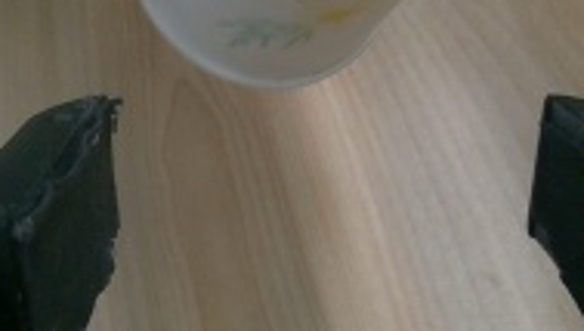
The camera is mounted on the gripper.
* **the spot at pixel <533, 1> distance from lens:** 0.261 m
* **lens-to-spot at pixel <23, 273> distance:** 0.067 m
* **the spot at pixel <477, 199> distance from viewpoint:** 0.227 m
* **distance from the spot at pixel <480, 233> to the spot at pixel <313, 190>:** 0.056 m
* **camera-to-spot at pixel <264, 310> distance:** 0.215 m
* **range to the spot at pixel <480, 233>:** 0.221 m
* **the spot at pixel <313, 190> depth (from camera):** 0.232 m
